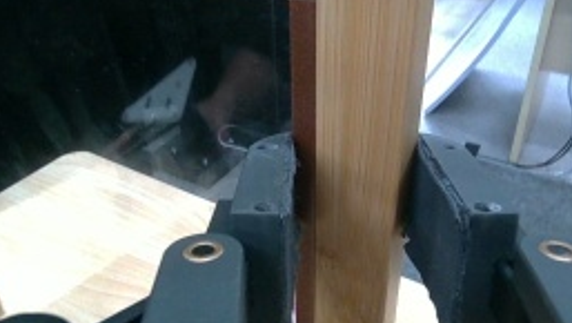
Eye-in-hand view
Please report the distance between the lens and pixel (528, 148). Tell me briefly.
1.62 m or so.
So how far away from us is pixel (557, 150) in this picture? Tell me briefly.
1.59 m from the camera.
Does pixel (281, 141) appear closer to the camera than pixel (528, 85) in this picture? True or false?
True.
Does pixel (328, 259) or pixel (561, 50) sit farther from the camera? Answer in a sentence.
That's pixel (561, 50).
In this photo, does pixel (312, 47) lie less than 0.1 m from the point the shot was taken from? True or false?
True.
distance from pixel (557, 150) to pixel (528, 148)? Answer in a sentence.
My estimate is 0.09 m.
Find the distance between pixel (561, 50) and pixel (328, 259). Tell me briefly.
Roughly 1.45 m in a straight line.
